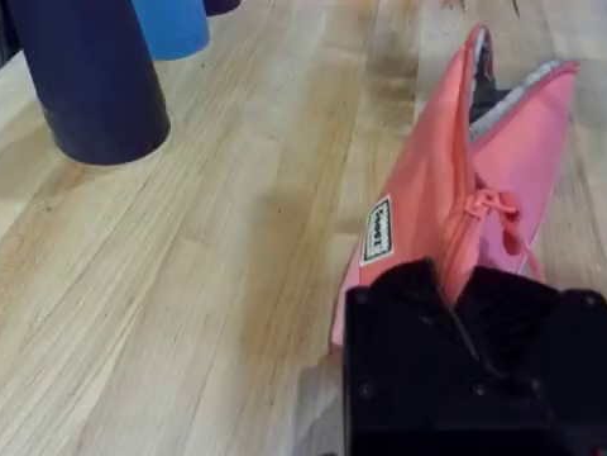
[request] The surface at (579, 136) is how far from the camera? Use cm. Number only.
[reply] 37.0
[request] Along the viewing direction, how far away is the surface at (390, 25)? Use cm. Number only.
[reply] 45.2
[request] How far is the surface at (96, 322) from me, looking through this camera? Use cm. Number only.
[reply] 24.6
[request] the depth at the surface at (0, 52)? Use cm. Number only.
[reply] 167.7
